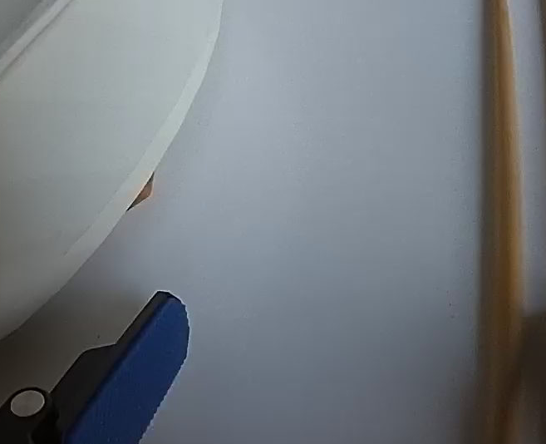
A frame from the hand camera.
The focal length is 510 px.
I'd like to know the distance between the white tub at pixel (2, 64) and the spot at pixel (314, 114).
Answer:
4.0 in.
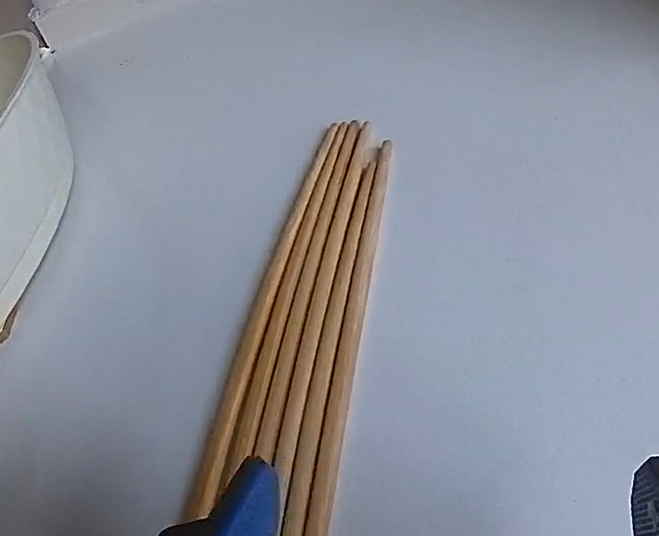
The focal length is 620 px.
I'd like to know the distance between the spot at pixel (624, 326) and the spot at pixel (283, 70).
Answer:
9.7 in.
